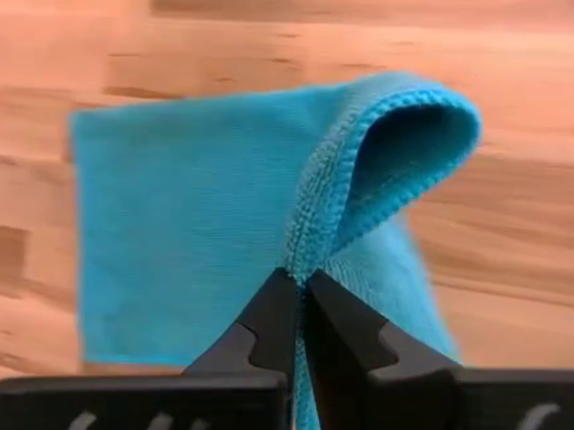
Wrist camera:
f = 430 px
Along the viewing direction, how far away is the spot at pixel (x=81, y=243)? 24.6 cm
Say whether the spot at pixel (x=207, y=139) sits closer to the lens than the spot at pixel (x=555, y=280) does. no
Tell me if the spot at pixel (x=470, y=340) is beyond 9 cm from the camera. yes
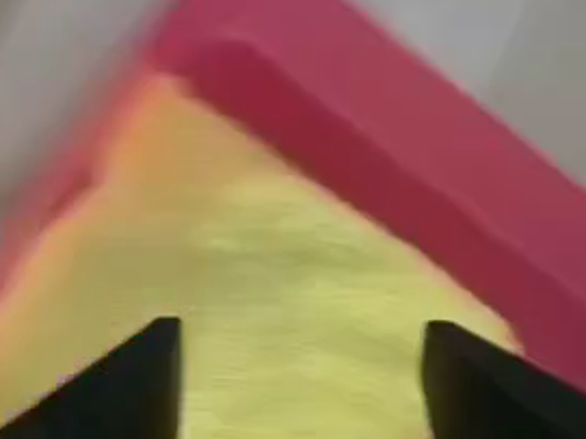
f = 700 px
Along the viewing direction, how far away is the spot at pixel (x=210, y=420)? 24.7 cm
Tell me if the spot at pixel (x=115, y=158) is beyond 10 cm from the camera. yes
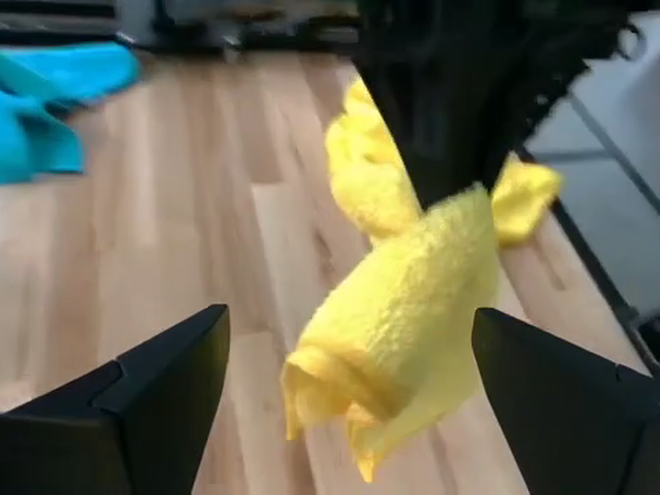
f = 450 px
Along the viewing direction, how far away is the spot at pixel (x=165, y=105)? 45.4 cm
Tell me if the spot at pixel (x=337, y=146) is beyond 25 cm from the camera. yes
